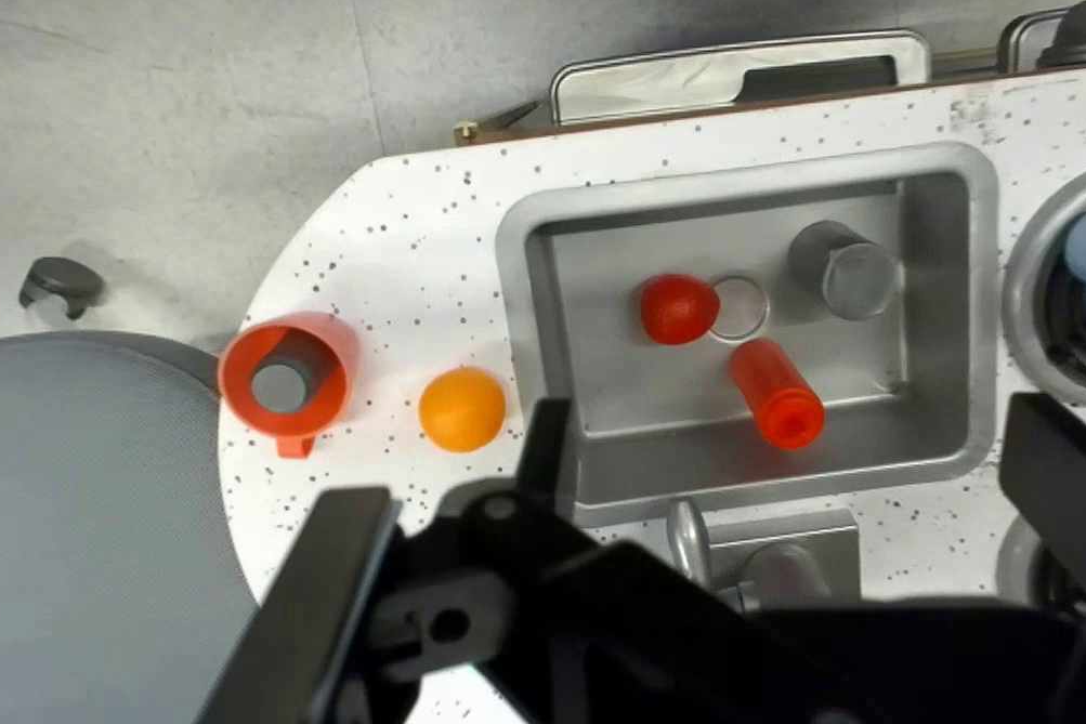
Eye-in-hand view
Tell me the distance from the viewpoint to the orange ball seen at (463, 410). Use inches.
14.9 inches.

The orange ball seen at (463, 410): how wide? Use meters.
0.042 meters.

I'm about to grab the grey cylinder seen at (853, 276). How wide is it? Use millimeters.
37 millimeters.

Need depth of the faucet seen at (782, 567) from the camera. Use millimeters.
413 millimeters.

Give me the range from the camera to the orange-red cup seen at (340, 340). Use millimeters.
374 millimeters.

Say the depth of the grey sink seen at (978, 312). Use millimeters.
399 millimeters.

